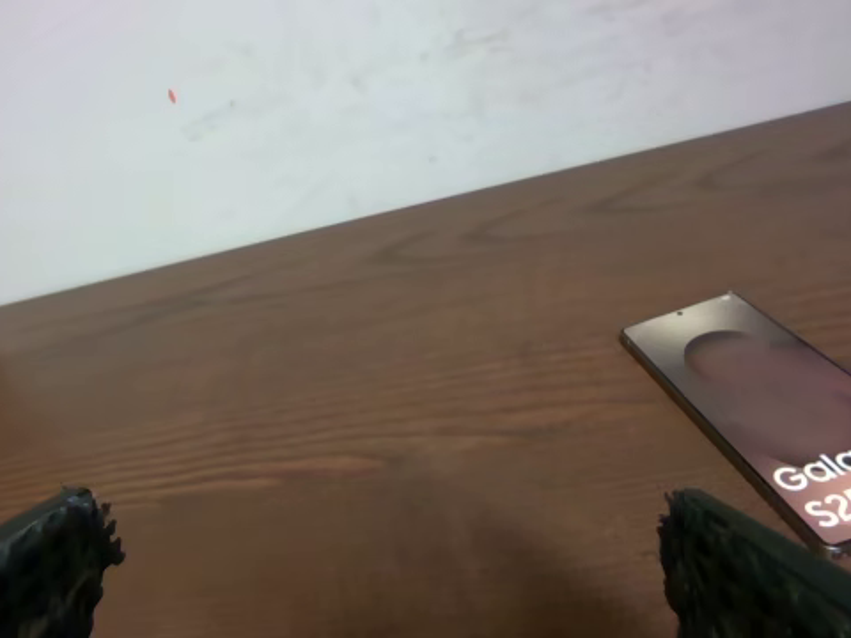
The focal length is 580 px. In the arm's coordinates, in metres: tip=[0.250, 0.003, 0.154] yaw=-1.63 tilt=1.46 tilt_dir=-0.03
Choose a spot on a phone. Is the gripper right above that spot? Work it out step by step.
Phone: at (835, 454)
Going straight down, the gripper lands: below the picture
Gap right in the picture ≈ 0.178 m
Gap up in the picture ≈ 0.125 m
Picture right, in the arm's axes = (cos(yaw), sin(yaw)) = (cos(-1.63), sin(-1.63)) = (-0.059, -0.998)
Picture up, in the arm's axes = (-sin(yaw), cos(yaw)) = (0.998, -0.059)
Move = gap right × picture right + gap up × picture up = 0.178 × (-0.059, -0.998) + 0.125 × (0.998, -0.059) = (0.114, -0.185) m
New position = tip + move = (0.250, 0.003) + (0.114, -0.185) = (0.364, -0.182) m
Length of the move = √(0.114² + (-0.185)²) = 0.217 m
Lined up (within 0.02 m)? 0.217 ≥ 0.02, so no
